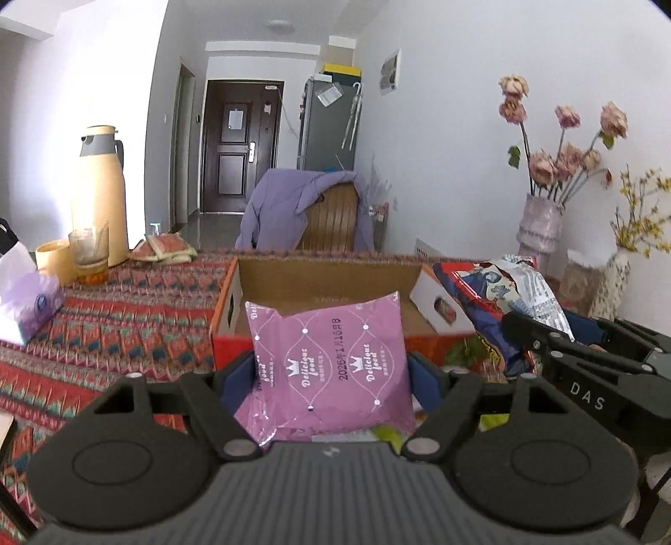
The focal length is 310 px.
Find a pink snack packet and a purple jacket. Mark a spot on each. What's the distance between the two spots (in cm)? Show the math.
Pink snack packet: at (331, 369), depth ≈ 13.5 cm
Purple jacket: at (276, 218), depth ≈ 126.9 cm
Gap across the image ≈ 37.4 cm
Depth gap = 126.9 - 13.5 = 113.4 cm
Distance = √(gap across the image² + depth gap²) = √(37.4² + 113.4²) = 119.4 cm
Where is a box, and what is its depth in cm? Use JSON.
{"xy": [301, 282], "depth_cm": 52.4}
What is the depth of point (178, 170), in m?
3.49
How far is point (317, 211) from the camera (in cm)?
130.4
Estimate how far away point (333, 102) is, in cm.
278.1
